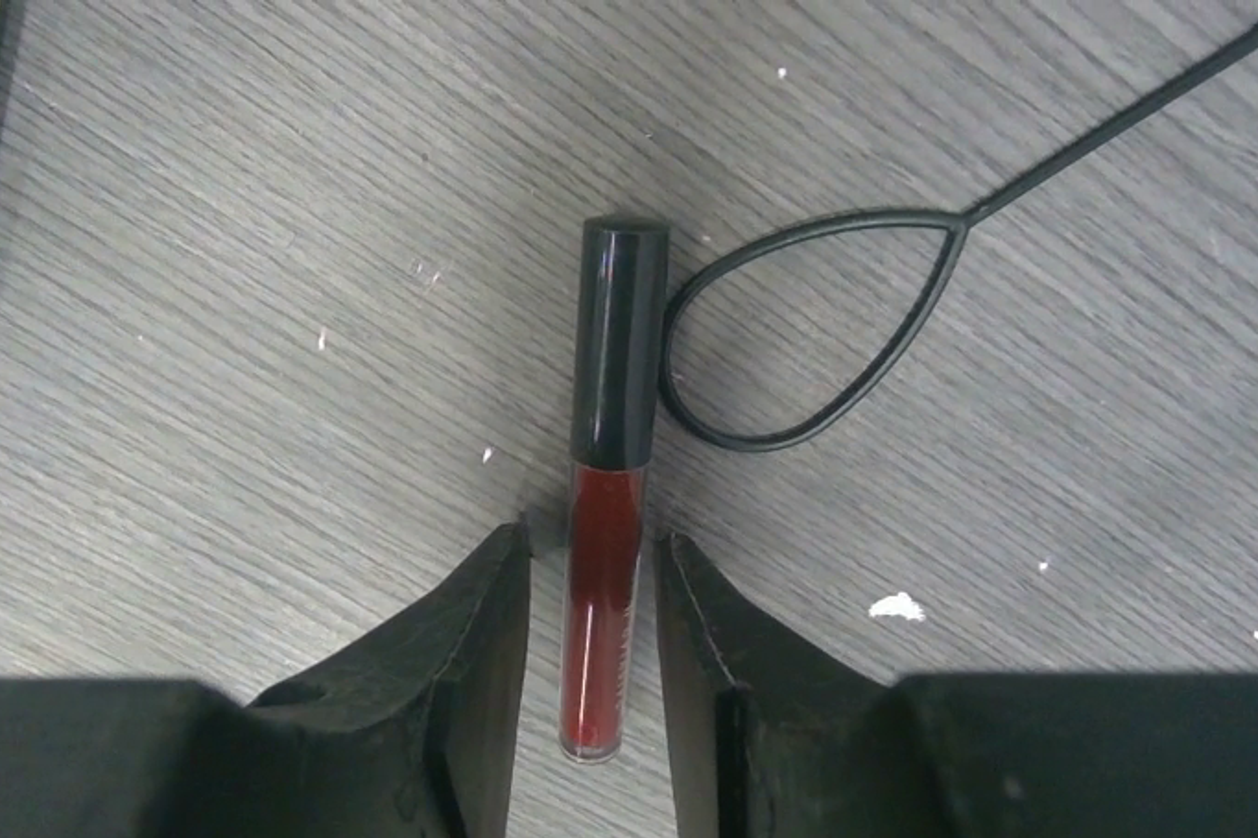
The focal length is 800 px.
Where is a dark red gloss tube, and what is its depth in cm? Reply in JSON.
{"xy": [622, 240], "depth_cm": 11.5}
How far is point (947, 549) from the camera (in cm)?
14.6
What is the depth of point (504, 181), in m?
0.124
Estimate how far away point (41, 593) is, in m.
0.164
